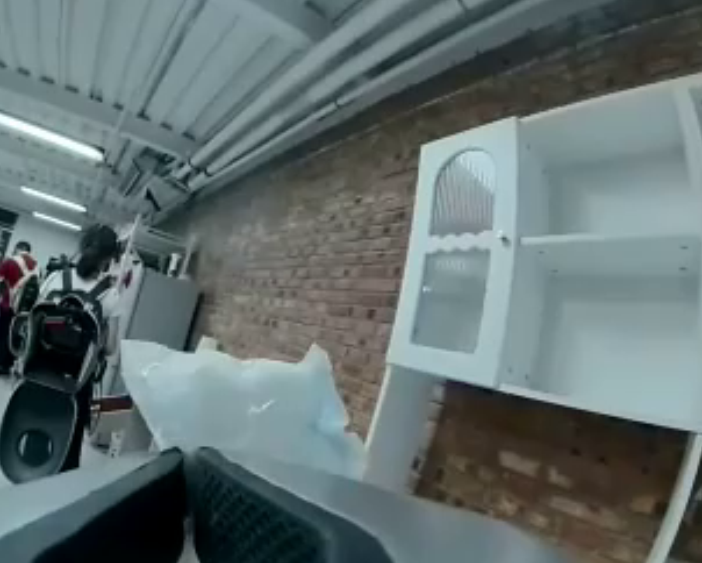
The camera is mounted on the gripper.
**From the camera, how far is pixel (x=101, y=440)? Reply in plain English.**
The depth is 198 cm.

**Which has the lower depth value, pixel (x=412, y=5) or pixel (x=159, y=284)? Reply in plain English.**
Pixel (x=412, y=5) is in front.

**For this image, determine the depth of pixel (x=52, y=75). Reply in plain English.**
190 cm, roughly.

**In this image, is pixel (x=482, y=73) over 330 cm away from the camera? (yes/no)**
No.

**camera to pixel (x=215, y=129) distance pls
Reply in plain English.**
Somewhere near 279 cm.

